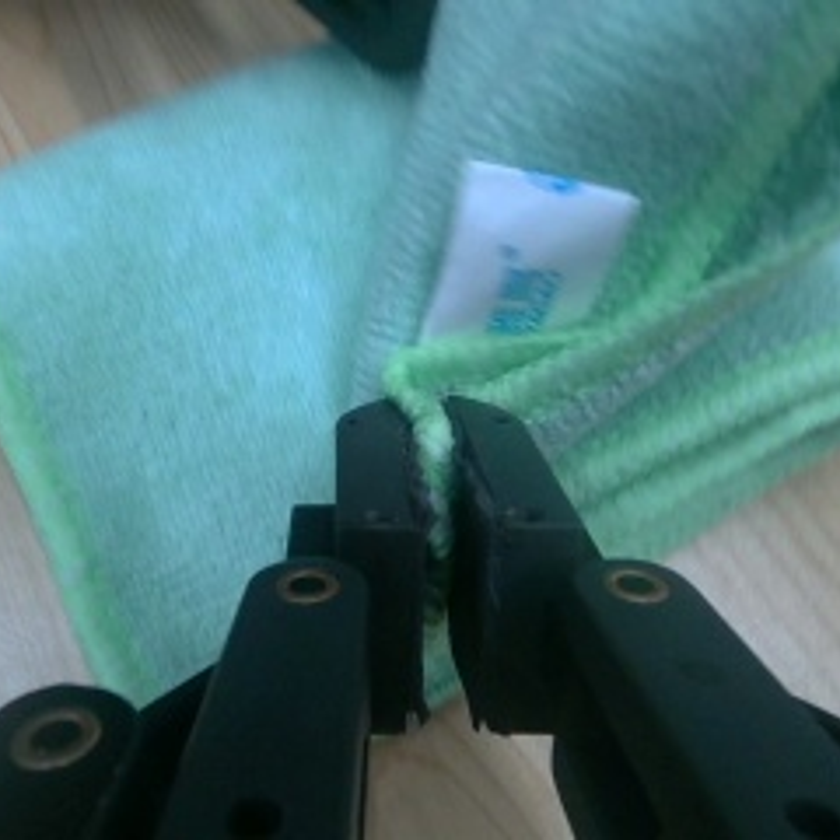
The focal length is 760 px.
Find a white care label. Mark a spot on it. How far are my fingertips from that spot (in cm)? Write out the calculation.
Where the fingertips would meet: at (416, 463), depth ≈ 11.2 cm
White care label: at (540, 229), depth ≈ 9.6 cm
Ahead = object depth − fingertip depth = 9.6 − 11.2 = -1.6 cm
Right of the fingertips ≈ 1.4 cm
Down from the fingertips ≈ -3.0 cm
Total distance = √(ahead² + right² + down²) = √((-1.6)² + 1.4² + (-3.0)²) = 3.7 cm
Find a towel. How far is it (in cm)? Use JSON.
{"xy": [190, 264], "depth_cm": 13.0}
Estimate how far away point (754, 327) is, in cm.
9.7
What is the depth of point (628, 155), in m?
0.093
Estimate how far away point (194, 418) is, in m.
0.114
